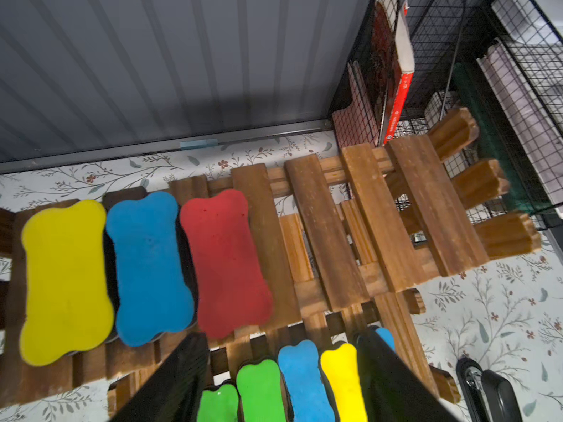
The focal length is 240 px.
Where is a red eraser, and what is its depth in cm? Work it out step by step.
Position in the image: (234, 295)
Opposite edges: (195, 271), (256, 255)
Size in the image = √((256 - 195)² + (271 - 255)²) = 63 px
Physical size ≈ 3.1 cm
Depth = focal length · physical size / size in the image = 240 · 3.1 / 63 = 11.8 cm
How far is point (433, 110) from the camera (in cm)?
51.0
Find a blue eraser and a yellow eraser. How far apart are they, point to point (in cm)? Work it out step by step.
Blue eraser: pixel (156, 299), depth ≈ 11.8 cm
Yellow eraser: pixel (68, 321), depth ≈ 11.1 cm
Gap in the image plane ≈ 3.8 cm
Depth gap = 11.8 - 11.1 = 0.7 cm
Total distance = √(gap in the image plane² + depth gap²) = √(3.8² + 0.7²) = 3.9 cm
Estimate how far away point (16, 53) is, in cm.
30.1
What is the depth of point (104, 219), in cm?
12.9
